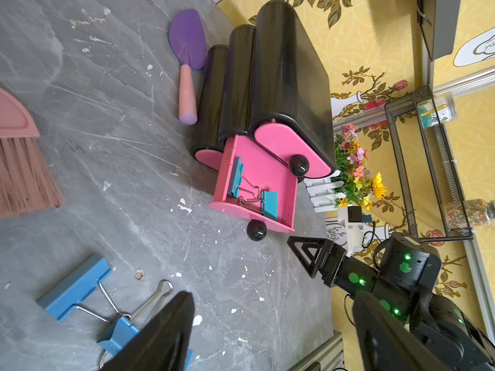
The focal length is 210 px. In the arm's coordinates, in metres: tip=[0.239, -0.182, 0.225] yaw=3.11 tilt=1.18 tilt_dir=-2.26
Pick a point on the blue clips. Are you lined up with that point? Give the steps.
Blue clips: pixel (74, 288)
Going straight down, the gripper lands at: (92, 283)
Gap right in the image ≈ -0.014 m
Gap up in the image ≈ -0.002 m
Image right, in the arm's axes = (cos(yaw), sin(yaw)) = (cos(3.11), sin(3.11)) = (-1.000, 0.032)
Image up, in the arm's axes = (-sin(yaw), cos(yaw)) = (-0.032, -1.000)
Move = gap right × image right + gap up × image up = -0.014 × (-1.000, 0.032) + (-0.002) × (-0.032, -1.000) = (0.014, 0.002) m
New position = tip + move = (0.239, -0.182) + (0.014, 0.002) = (0.253, -0.180) m
Length of the move = √(0.014² + 0.002²) = 0.014 m
Lined up (within 0.02 m)? 0.014 < 0.02, so yes
